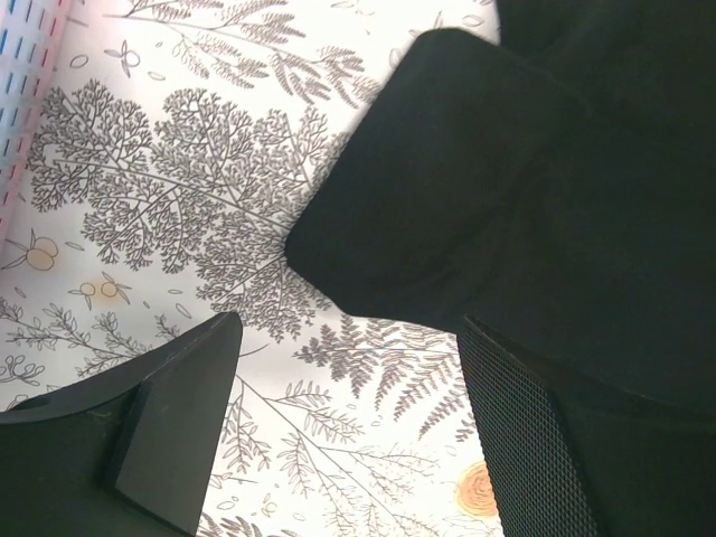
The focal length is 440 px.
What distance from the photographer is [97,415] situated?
0.07 meters

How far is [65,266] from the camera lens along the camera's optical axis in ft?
0.62

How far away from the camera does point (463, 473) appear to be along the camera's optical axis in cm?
24.2

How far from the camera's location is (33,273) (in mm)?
188

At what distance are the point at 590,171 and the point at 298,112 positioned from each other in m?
0.14

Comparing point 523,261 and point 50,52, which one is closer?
point 50,52

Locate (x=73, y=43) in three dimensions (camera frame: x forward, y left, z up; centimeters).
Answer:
(16.8, 10.7, 8.9)

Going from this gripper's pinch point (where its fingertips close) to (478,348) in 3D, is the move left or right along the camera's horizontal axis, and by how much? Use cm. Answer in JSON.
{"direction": "right", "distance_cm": 3.9}

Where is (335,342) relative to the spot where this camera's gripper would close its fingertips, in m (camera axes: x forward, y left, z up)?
(0.063, 0.005, -0.016)

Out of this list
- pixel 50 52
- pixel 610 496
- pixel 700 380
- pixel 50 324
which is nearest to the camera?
pixel 610 496

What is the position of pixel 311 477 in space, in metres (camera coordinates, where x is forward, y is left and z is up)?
(0.230, 0.020, -0.108)

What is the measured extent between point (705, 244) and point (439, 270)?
0.468 feet

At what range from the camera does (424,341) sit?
218 millimetres

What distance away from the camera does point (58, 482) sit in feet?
0.20

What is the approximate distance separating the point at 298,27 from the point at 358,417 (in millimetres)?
182

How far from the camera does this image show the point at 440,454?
0.777 ft

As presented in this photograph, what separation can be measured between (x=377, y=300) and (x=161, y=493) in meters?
0.13

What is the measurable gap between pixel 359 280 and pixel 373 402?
0.07 m

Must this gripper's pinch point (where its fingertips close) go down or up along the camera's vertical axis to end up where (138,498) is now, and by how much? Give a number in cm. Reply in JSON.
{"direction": "down", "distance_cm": 2.5}

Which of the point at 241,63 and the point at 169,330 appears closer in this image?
the point at 241,63

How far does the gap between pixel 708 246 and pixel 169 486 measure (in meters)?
0.27

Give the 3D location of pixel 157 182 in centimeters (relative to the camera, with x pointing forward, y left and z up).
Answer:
(18.5, 8.1, 3.8)

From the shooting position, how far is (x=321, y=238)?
0.651ft

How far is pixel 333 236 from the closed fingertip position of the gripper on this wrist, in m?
0.06

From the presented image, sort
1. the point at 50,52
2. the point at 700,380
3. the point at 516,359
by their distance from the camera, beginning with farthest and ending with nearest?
the point at 700,380 > the point at 50,52 > the point at 516,359

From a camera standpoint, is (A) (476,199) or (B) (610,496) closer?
(B) (610,496)

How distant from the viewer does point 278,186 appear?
191mm
